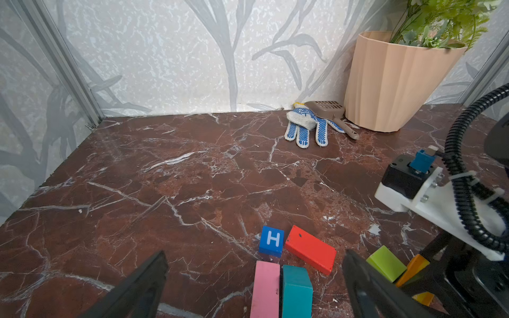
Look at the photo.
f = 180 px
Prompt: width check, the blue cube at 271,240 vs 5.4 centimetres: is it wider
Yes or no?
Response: no

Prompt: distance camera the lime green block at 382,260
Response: 22 centimetres

